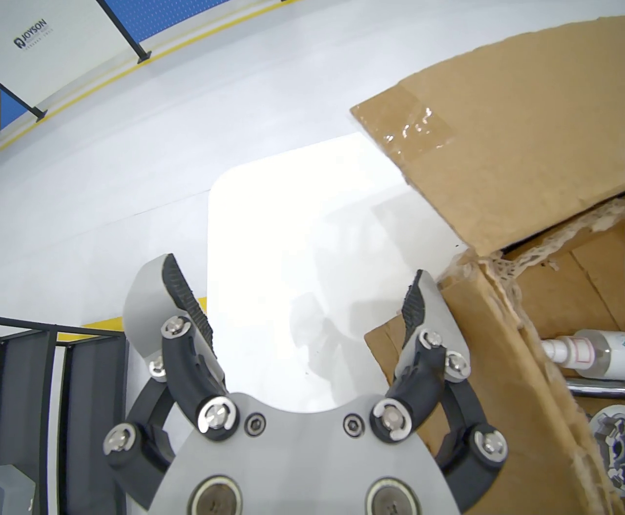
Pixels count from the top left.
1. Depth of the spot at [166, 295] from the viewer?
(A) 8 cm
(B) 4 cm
A
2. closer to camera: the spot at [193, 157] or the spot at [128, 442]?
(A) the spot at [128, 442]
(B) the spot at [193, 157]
A
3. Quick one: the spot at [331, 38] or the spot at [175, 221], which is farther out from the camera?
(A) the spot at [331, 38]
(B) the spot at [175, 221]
A
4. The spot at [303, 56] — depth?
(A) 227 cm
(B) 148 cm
B
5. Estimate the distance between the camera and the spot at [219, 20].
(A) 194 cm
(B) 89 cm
A
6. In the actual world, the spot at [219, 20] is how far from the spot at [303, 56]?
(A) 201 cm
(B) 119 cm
B
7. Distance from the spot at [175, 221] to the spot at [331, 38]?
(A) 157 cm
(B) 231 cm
A
